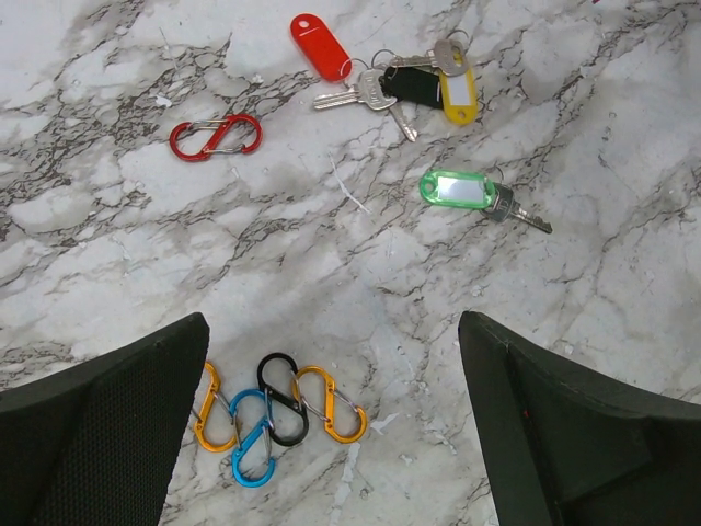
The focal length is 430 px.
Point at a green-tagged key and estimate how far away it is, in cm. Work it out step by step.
Position in the image: (444, 186)
Endpoints: (419, 185), (495, 193)
Apparent span = √((495 - 419)² + (193 - 185)²) = 76 px
Actual span ≈ 4.9 cm
Depth = focal length × actual span / apparent span = 430 × 4.9 / 76 = 27.7 cm
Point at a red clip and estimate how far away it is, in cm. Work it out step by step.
Position in the image: (225, 123)
Endpoints: (170, 145), (261, 130)
Apparent span = √((261 - 170)² + (145 - 130)²) = 92 px
Actual span ≈ 5.1 cm
Depth = focal length × actual span / apparent span = 430 × 5.1 / 92 = 23.8 cm
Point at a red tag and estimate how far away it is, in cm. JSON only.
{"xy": [318, 43], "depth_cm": 26.0}
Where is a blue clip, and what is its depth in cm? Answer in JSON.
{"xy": [264, 426], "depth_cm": 23.1}
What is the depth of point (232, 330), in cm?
23.8
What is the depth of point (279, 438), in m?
0.232
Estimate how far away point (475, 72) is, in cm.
28.3
